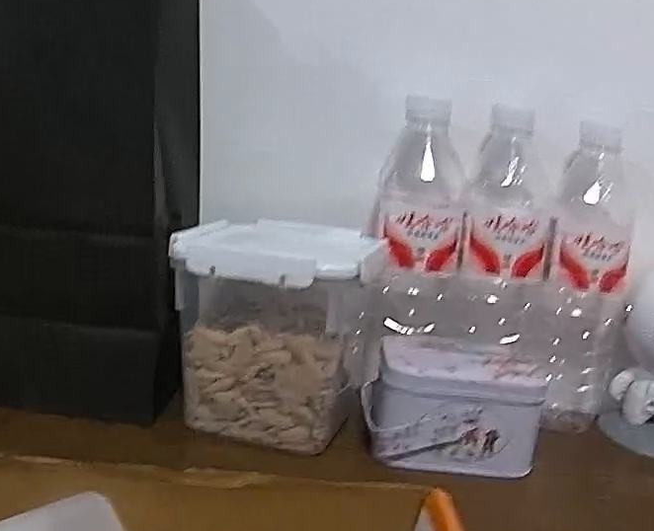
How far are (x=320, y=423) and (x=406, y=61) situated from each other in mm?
273

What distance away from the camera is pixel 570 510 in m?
0.412

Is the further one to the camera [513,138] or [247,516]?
[513,138]

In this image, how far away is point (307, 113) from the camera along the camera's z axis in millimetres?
545

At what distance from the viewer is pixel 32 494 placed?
0.262 meters

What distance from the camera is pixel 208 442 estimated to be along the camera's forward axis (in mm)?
451

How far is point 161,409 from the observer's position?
1.582 feet

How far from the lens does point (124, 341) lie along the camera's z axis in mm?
456

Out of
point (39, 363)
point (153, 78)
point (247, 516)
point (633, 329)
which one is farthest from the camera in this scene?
point (633, 329)

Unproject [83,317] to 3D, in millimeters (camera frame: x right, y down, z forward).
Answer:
(-158, 32, 459)

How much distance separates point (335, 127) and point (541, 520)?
0.311 metres

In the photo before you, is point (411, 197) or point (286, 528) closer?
point (286, 528)

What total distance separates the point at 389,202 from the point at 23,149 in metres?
0.248

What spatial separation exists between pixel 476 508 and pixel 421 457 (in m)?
0.052

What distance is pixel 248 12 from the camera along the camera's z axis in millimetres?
531

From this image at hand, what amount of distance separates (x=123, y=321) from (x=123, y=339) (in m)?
0.011

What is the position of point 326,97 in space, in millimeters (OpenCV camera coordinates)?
(3, -126, 542)

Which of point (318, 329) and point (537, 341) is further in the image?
point (537, 341)

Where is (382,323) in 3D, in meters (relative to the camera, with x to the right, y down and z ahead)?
(0.039, 0.039, 0.506)

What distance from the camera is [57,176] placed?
1.462 feet

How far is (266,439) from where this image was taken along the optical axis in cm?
44.7

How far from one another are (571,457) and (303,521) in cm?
28.5

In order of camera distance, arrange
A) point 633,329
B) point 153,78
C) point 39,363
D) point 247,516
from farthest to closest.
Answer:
point 633,329, point 39,363, point 153,78, point 247,516
